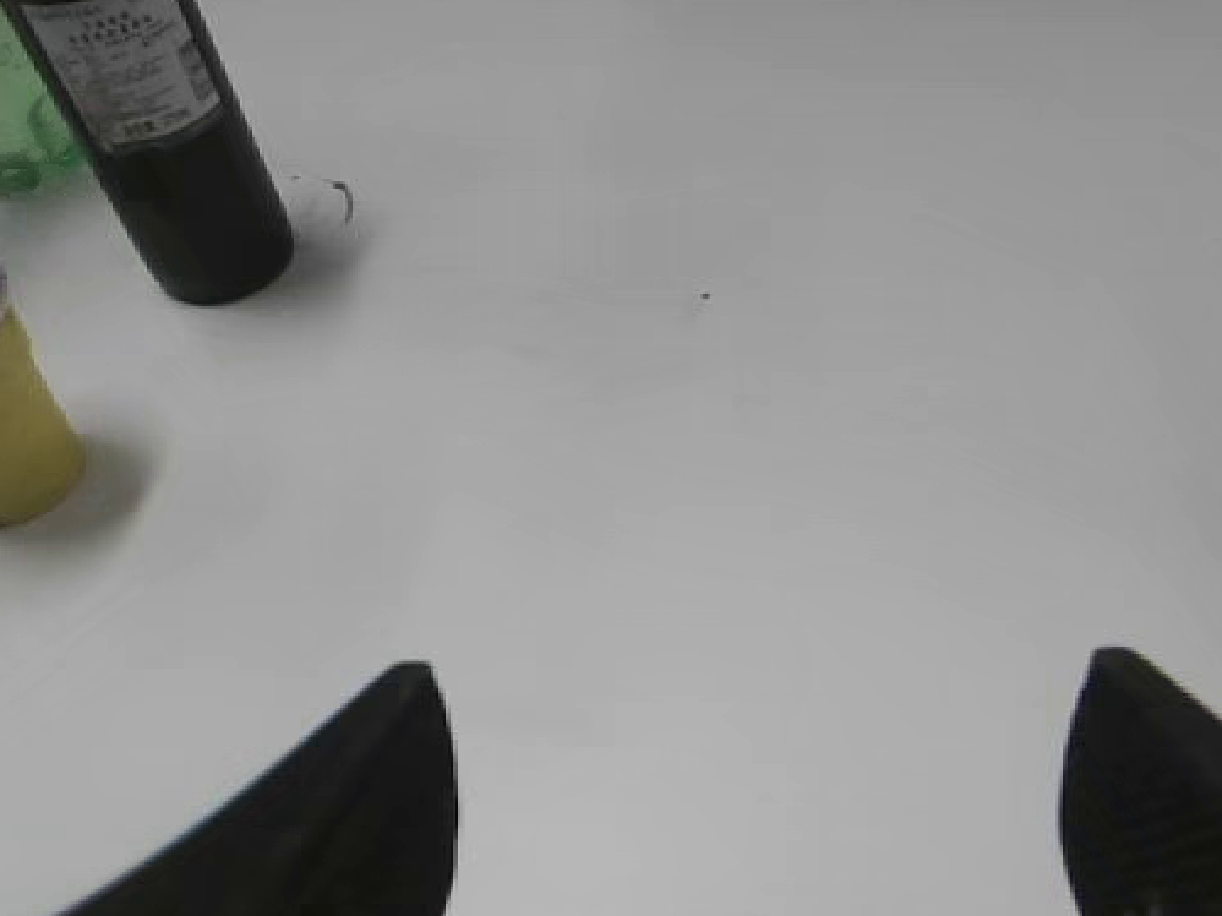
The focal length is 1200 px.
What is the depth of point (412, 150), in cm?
55.0
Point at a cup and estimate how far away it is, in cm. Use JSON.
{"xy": [18, 415], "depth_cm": 40.2}
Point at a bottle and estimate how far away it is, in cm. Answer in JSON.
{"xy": [160, 123], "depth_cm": 43.3}
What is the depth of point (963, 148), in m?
0.54
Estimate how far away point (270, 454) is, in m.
0.44
